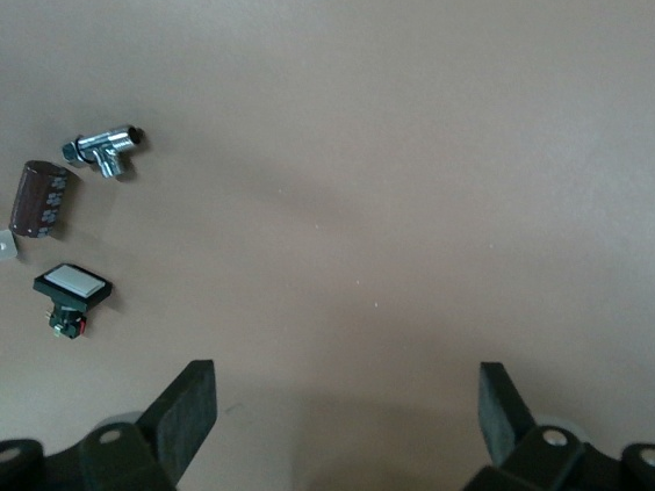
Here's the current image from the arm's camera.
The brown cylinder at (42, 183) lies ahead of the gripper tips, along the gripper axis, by 20.9 cm.
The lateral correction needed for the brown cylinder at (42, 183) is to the left.
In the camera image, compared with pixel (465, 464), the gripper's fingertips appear higher.
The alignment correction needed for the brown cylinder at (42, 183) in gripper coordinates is 26.4 cm left and 7.2 cm up.
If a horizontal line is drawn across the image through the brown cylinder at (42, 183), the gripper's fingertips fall below it.
